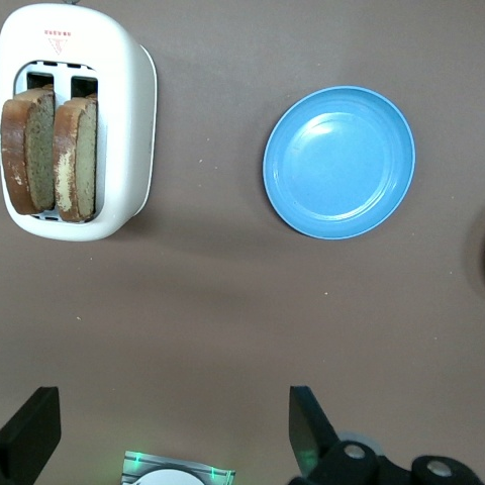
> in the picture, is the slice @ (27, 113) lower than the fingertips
no
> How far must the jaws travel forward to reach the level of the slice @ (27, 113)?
around 16.0 centimeters
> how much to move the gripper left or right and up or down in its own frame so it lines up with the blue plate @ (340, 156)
19.6 centimeters right; 15.2 centimeters up
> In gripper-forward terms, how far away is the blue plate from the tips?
around 37.2 centimeters
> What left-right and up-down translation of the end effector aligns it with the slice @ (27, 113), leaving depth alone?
12.8 centimeters left; 15.5 centimeters up
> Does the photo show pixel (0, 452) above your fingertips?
no
